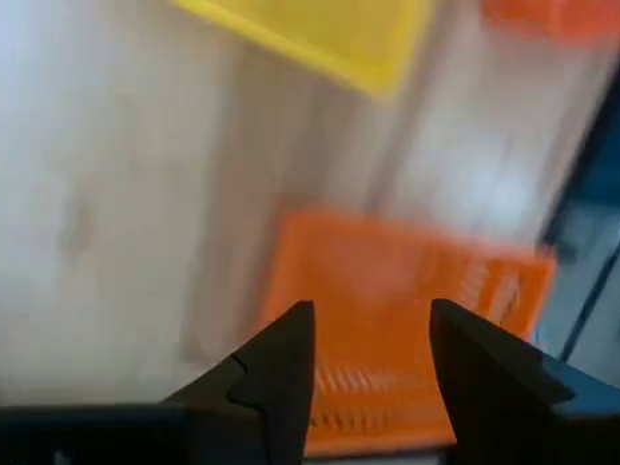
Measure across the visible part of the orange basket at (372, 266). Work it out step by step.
Real span ≈ 14.1 cm
Edges: (374, 451), (420, 230)
Apparent span = √((420 − 374)² + (451 − 230)²) = 226 px
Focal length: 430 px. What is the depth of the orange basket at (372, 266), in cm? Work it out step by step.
Depth = focal length × real span / apparent span = 430 × 14.1 / 226 = 26.8 cm
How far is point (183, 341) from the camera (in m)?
0.225
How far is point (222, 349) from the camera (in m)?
0.235
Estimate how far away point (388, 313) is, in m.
0.271
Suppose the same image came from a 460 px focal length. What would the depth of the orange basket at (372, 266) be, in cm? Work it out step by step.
Depth = focal length × real span / apparent span = 460 × 14.1 / 226 = 28.7 cm
